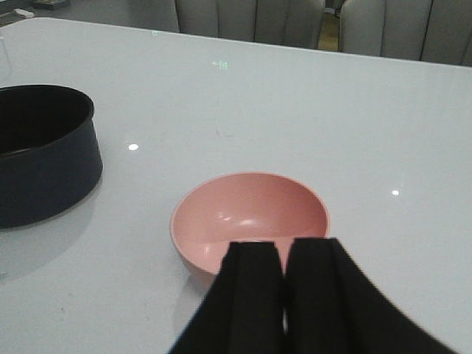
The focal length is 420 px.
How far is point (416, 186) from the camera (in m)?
0.494
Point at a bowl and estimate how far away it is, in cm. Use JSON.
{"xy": [237, 206], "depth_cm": 40.8}
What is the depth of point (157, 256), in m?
0.397
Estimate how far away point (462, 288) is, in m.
0.371
